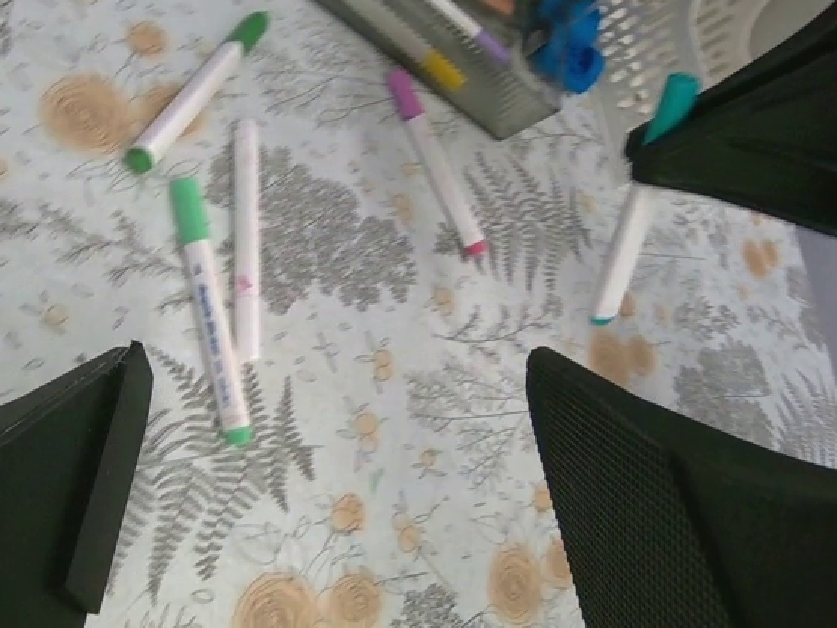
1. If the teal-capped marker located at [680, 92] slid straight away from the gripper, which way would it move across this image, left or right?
Right
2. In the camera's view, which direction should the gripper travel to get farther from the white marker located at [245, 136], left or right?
Right
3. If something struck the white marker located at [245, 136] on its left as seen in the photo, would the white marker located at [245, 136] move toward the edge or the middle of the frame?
The middle
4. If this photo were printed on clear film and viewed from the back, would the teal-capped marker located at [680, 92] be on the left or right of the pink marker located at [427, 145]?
Left
